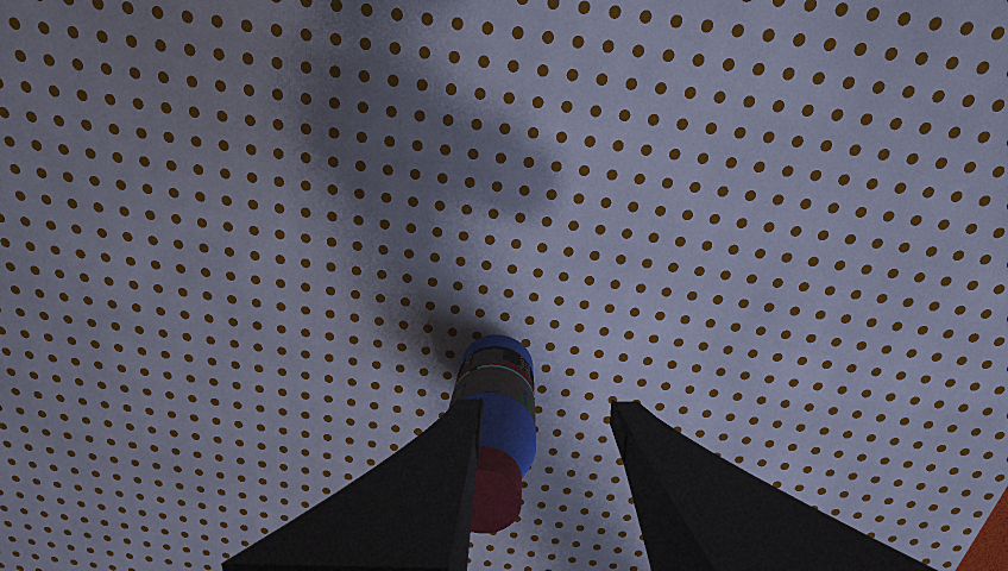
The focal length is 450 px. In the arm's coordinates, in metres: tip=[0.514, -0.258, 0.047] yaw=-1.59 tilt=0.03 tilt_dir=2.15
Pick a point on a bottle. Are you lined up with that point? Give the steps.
Bottle: at (504, 426)
Going straight down, the gripper lands at: (535, 270)
Offset right in the picture ≈ -0.013 m
Offset up in the picture ≈ -0.043 m
Picture right, in the arm's axes = (cos(yaw), sin(yaw)) = (cos(-1.59), sin(-1.59)) = (-0.019, -1.000)
Picture up, in the arm's axes = (-sin(yaw), cos(yaw)) = (1.000, -0.019)
Move = offset right * picture right + offset up * picture up = -0.013 * (-0.019, -1.000) + (-0.043) * (1.000, -0.019) = (-0.043, 0.014) m
Target = tip + move = (0.514, -0.258) + (-0.043, 0.014) = (0.471, -0.244) m
Length of the move = sqrt((-0.043)^2 + 0.014^2) = 0.045 m
Lined up (within 0.02 m)? 0.045 >= 0.02, so no
